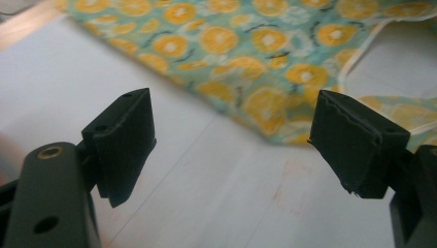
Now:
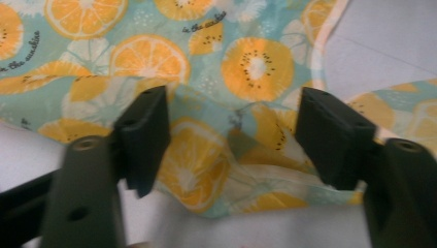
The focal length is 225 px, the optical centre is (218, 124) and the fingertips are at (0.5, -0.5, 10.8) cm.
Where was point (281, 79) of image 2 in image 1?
[320, 81]
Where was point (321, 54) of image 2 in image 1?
[345, 75]
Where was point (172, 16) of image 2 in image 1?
[260, 50]
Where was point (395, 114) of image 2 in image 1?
[382, 104]
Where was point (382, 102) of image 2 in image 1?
[376, 100]
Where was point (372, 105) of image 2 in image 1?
[371, 100]
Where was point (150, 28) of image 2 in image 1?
[249, 54]
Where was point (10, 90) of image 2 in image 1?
[184, 67]
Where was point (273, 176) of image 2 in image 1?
[307, 127]
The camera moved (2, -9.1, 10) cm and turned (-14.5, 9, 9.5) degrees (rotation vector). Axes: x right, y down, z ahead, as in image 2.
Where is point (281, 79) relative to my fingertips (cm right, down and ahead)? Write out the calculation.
Match in image 1: (320, 81)
Lens distortion: small
With the camera's turn undone = (320, 81) rotated by (14.5, -9, -9.5) degrees = (274, 8)
Disparity in y = 8 − 79 = -71 px
Pixels from centre = 8 − 124 = -116 px
Depth = (focal length × move down − pixels from centre × move ahead) ÷ disparity = (225 × (-9.1) − (-116) × 10) ÷ (-71) = (-2047.5 − (-1160)) ÷ (-71) = -887.5 ÷ (-71) = 12.5 cm
Right of the camera = (x − centre x) × depth ÷ focal length = (281 − 218) × 12.5 ÷ 225 = 3.5 cm
Down from the camera = (y − centre y) × depth ÷ focal length = (79 − 124) × 12.5 ÷ 225 = -2.5 cm
Offset = (right, down, depth) − fingertips = (3.5, -2.5, 12.5) − (0.5, -0.5, 10.8) = (3.0, -2.0, 1.7) cm
Would closing now pinch that exact spot? no
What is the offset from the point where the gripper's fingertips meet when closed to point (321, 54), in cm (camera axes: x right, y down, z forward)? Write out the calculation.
Match in image 1: (345, 75)
Lens distortion: small
With the camera's turn undone = (345, 75) rotated by (14.5, -9, -9.5) degrees = (297, -2)
Disparity in y = -2 − 54 = -56 px
Pixels from centre = -2 − 124 = -126 px
Depth = (focal length × move down − pixels from centre × move ahead) ÷ disparity = (225 × (-9.1) − (-126) × 10) ÷ (-56) = (-2047.5 − (-1260)) ÷ (-56) = -787.5 ÷ (-56) = 14.1 cm
Right of the camera = (x − centre x) × depth ÷ focal length = (321 − 218) × 14.1 ÷ 225 = 6.5 cm
Down from the camera = (y − centre y) × depth ÷ focal length = (54 − 124) × 14.1 ÷ 225 = -4.4 cm
Offset = (right, down, depth) − fingertips = (6.5, -4.4, 14.1) − (0.5, -0.5, 10.8) = (6.0, -3.9, 3.3) cm
Would closing now pinch that exact spot? no
